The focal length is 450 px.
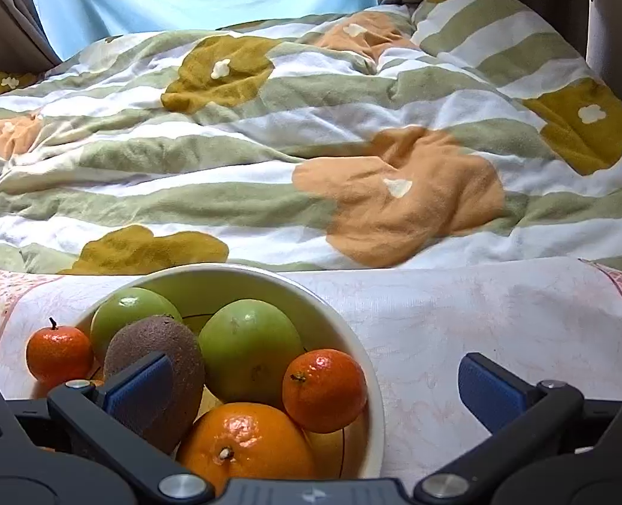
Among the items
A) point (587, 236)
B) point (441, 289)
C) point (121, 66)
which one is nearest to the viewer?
point (441, 289)

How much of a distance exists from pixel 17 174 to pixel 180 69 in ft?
1.373

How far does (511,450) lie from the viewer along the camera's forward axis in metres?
0.065

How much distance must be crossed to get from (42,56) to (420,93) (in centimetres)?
130.8

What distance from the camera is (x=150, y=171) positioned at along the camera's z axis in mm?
719

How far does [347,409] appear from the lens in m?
0.181

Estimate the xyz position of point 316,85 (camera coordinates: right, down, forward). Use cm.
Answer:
(0.8, -27.8, 70.9)

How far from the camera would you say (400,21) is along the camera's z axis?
96.8cm

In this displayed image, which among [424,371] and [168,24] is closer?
[424,371]

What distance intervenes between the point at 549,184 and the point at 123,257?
0.603 meters

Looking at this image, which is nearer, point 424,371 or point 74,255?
point 424,371

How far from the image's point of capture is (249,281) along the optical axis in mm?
250

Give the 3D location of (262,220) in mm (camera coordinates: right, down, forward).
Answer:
(-63, -42, 582)

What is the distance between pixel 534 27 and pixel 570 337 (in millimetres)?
785

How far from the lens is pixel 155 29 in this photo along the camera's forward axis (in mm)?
1299

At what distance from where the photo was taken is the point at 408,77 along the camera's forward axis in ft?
2.298

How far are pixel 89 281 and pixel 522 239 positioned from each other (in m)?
0.473

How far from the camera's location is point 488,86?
674 mm

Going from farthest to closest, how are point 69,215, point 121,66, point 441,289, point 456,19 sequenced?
point 121,66 → point 456,19 → point 69,215 → point 441,289

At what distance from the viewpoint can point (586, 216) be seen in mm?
495

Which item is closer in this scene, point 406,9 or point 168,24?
point 406,9

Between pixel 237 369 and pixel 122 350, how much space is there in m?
0.054

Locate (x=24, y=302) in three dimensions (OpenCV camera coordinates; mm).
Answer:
(-237, 41, 314)
